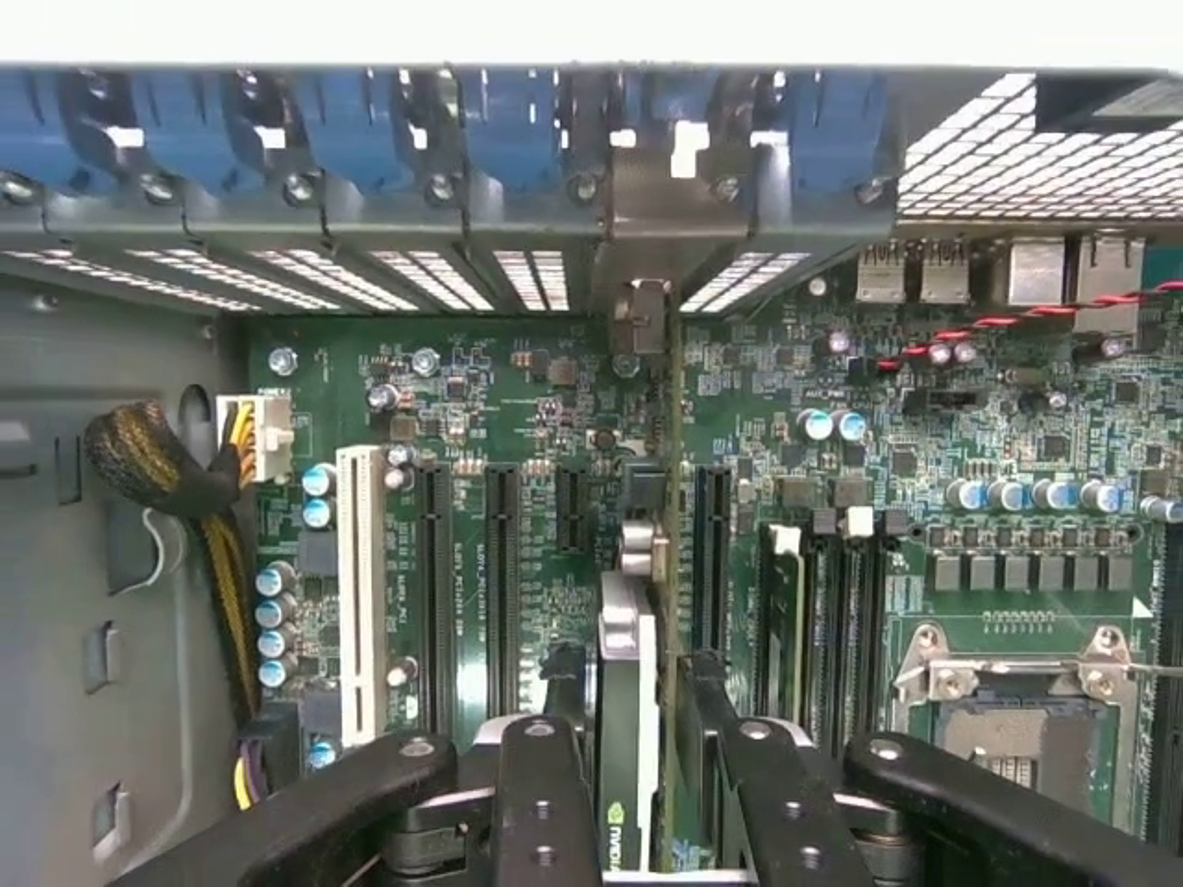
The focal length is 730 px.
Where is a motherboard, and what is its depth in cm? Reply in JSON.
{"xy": [914, 534], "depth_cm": 21.8}
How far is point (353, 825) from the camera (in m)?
0.08
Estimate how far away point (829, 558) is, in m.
0.21
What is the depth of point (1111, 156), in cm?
13.1
